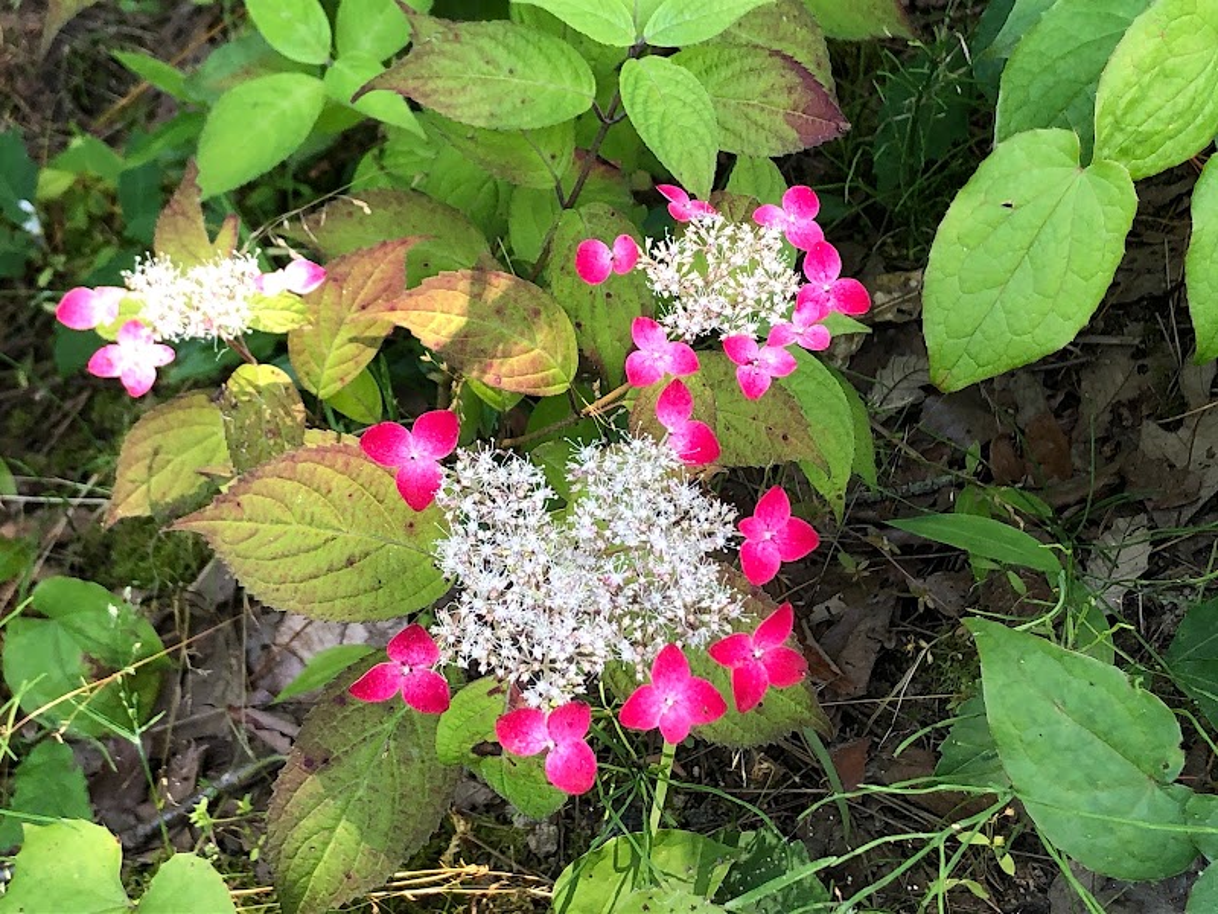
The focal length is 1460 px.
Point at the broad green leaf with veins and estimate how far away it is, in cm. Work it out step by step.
Location: (1023, 258)
Edge pixels: (941, 386), (1075, 136)
Span in pixels = √((1075 − 941)² + (386 − 136)²) = 284 px
Actual span ≈ 5.9 cm
Distance from the camera = focal length × actual span / span in pixels = 1460 × 5.9 / 284 = 30.3 cm
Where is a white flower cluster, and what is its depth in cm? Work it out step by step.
Location: (579, 567)
Edge pixels: (445, 573), (728, 543)
Span in pixels = √((728 − 445)² + (573 − 543)²) = 285 px
Actual span ≈ 5.7 cm
Distance from the camera = focal length × actual span / span in pixels = 1460 × 5.7 / 285 = 29.2 cm
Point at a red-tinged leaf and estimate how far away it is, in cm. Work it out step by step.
Location: (326, 536)
Edge pixels: (183, 518), (445, 582)
Span in pixels = √((445 − 183)² + (582 − 518)²) = 270 px
Actual span ≈ 5.7 cm
Distance from the camera = focal length × actual span / span in pixels = 1460 × 5.7 / 270 = 30.8 cm
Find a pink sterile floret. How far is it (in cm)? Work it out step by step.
Location: (760, 658)
Edge pixels: (733, 696), (793, 613)
Span in pixels = √((793 − 733)² + (696 − 613)²) = 102 px
Actual span ≈ 2.1 cm
Distance from the camera = focal length × actual span / span in pixels = 1460 × 2.1 / 102 = 30.1 cm
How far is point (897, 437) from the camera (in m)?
0.395
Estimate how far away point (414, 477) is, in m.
0.293
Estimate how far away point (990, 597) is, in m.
0.379
